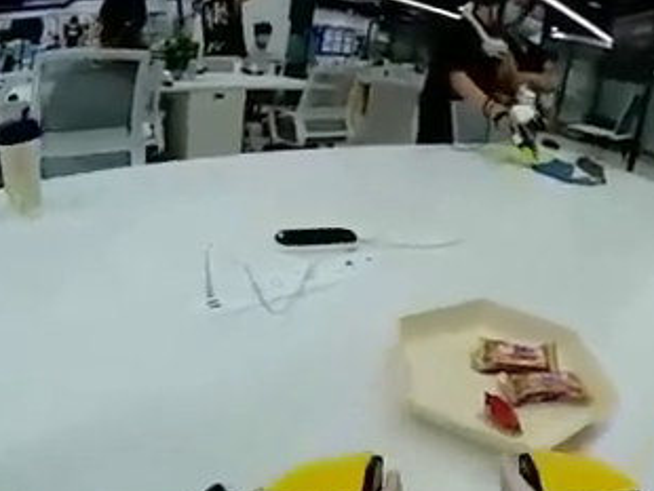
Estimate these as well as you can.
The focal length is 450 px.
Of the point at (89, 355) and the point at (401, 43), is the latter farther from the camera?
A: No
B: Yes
B
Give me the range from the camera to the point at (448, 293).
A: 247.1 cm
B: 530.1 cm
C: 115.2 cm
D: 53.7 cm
D
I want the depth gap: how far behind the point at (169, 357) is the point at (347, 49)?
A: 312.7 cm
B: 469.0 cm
B
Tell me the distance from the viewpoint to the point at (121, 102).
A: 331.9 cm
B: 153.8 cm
B
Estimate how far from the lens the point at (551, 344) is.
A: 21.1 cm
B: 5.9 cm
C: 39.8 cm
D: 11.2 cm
C
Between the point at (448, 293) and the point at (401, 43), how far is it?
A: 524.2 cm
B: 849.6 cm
A
